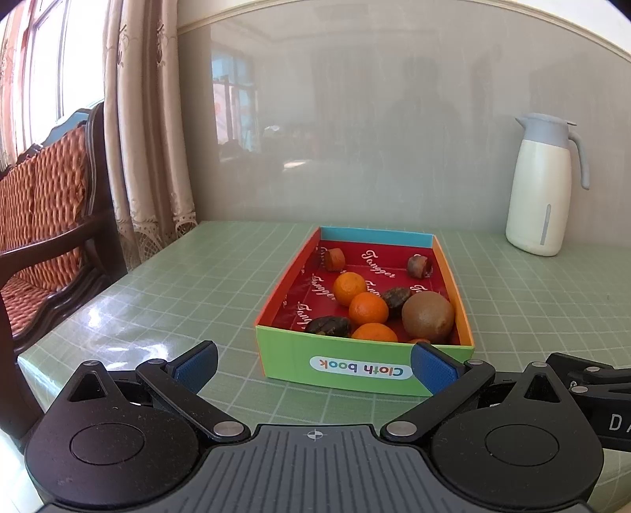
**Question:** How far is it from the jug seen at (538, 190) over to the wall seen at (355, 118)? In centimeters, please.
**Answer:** 39.2 cm.

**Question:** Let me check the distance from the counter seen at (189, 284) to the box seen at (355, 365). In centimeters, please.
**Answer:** 28.7 cm.

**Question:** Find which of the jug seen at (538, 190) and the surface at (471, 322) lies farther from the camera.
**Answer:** The jug seen at (538, 190).

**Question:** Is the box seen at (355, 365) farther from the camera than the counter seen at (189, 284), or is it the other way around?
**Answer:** The counter.

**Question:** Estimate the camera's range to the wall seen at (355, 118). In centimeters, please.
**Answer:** 55.2 cm.

